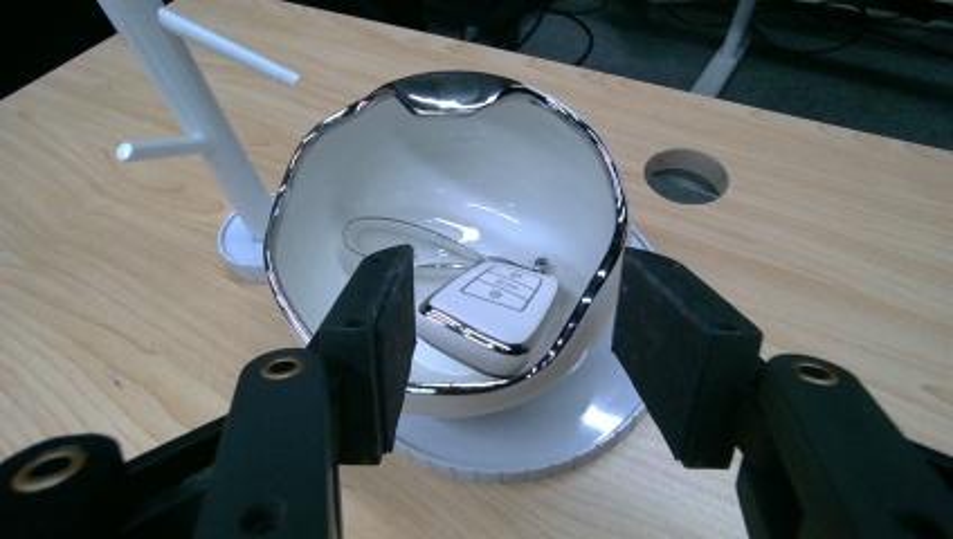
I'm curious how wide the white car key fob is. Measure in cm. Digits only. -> 4
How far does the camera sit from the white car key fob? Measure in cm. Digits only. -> 16
